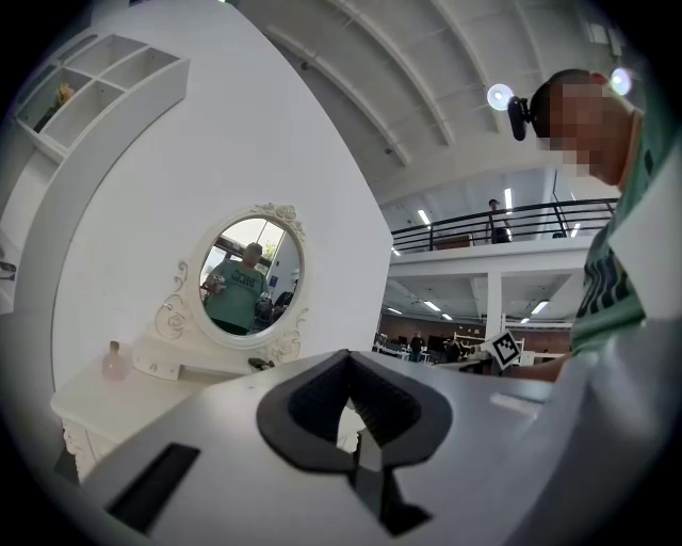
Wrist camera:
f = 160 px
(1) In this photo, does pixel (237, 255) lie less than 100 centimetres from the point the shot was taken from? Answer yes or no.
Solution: Yes.
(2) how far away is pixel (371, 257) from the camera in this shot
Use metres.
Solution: Its depth is about 1.307 metres.
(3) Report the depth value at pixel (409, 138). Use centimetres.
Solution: 382.9 centimetres, roughly.
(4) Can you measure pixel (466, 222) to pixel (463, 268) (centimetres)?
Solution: 128.7 centimetres
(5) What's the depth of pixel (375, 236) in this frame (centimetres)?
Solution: 137.0 centimetres from the camera.
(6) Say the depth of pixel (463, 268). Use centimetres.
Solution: I'd estimate 249.3 centimetres.
